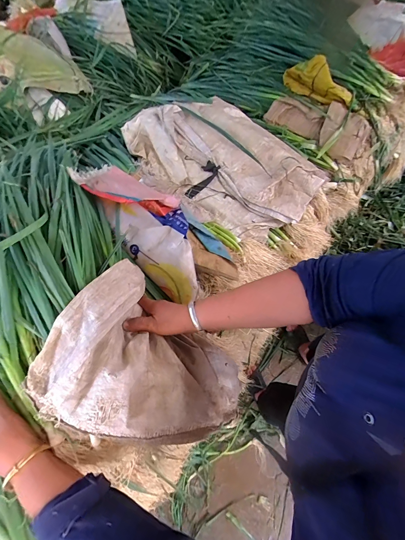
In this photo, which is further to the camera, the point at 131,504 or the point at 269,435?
the point at 269,435

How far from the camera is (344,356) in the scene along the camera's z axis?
0.274 m

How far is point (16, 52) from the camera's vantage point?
94.0 centimetres

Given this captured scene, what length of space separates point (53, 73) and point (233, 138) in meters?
0.771

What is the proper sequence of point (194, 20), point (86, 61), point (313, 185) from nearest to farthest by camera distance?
1. point (313, 185)
2. point (86, 61)
3. point (194, 20)

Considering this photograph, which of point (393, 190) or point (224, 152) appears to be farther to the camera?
point (393, 190)

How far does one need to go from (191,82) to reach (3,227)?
38.25 inches

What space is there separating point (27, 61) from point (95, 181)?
80.7 cm

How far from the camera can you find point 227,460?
1.199m

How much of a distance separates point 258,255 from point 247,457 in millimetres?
1064

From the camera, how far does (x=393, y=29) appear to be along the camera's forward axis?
114.9 cm

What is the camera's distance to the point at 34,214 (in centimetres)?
46.0

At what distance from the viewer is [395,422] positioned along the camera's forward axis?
217mm

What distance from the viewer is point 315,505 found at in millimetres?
229

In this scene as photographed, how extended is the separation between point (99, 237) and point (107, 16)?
4.802ft

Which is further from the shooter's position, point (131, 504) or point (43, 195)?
point (43, 195)

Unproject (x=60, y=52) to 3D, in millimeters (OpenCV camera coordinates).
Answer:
(-590, -903, 1076)

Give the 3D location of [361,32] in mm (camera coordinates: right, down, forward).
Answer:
(695, -1044, 1135)

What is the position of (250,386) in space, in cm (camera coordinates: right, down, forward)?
(22.6, 55.5, 122.8)

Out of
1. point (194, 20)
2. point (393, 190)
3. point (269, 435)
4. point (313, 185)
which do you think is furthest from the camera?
point (393, 190)

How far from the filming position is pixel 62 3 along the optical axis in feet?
4.312

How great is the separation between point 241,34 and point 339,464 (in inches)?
51.93

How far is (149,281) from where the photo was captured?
0.530 m
